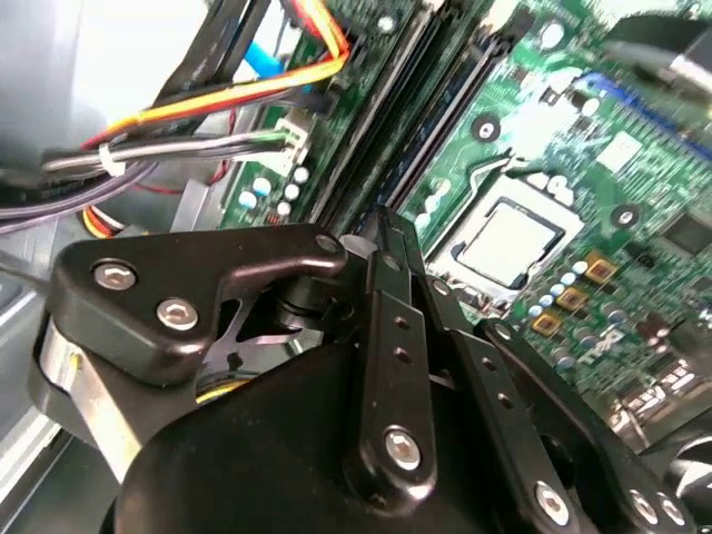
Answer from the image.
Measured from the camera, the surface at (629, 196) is 187 millimeters away.
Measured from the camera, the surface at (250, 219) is 206 millimeters away.
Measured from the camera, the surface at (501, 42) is 146 millimeters away.
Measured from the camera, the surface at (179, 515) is 50 millimeters away.
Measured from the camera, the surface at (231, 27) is 120 millimeters away.
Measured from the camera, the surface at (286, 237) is 112 millimeters away.
